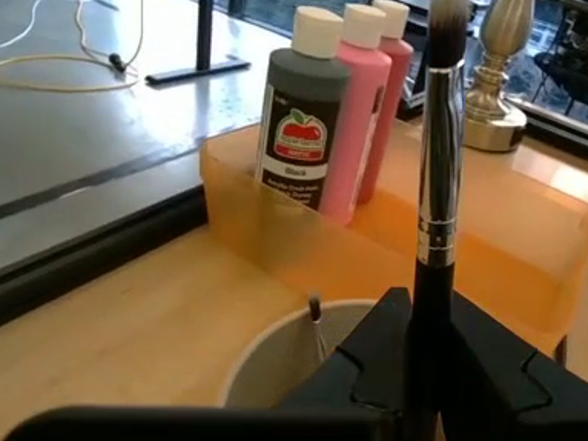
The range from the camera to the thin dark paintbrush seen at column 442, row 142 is 2.9 in.
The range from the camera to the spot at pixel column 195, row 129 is 96.0 in.
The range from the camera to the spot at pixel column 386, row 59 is 12.9 in.
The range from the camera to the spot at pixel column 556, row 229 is 14.7 in.
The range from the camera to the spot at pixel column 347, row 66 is 11.6 in.
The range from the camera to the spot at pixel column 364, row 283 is 11.3 in.
